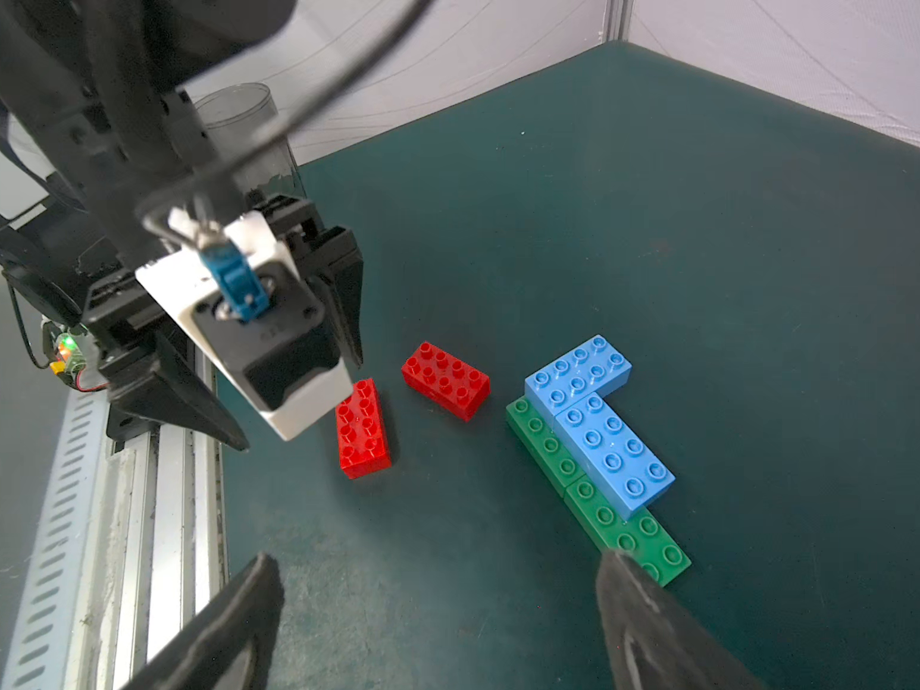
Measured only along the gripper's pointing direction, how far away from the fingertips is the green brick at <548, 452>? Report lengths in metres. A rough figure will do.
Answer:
0.15
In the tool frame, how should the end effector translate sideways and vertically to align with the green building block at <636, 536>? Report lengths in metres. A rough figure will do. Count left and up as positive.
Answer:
-0.12, -0.10
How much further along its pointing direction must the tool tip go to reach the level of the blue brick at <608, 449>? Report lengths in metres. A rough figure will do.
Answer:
0.13
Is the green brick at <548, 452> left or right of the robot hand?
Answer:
right
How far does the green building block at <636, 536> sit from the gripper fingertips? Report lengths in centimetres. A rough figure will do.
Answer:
19
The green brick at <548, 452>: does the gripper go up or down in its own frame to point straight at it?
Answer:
down
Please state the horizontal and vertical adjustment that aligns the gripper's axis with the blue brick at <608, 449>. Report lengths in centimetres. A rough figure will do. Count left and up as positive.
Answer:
-11, -7
